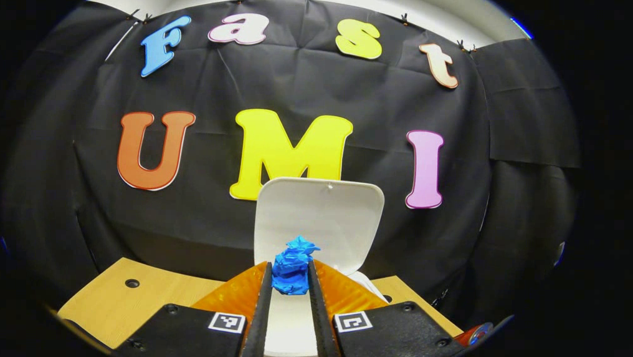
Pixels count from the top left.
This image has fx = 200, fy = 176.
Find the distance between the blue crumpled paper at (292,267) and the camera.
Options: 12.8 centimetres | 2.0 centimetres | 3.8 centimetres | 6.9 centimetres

12.8 centimetres

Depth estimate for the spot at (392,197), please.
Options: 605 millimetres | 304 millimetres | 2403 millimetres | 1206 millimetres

605 millimetres

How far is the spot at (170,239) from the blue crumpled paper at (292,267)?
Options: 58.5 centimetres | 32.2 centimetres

58.5 centimetres

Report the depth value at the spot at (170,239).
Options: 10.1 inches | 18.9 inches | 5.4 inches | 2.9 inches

18.9 inches

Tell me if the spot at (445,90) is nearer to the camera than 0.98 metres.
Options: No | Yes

Yes

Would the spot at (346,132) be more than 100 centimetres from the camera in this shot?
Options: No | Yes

No

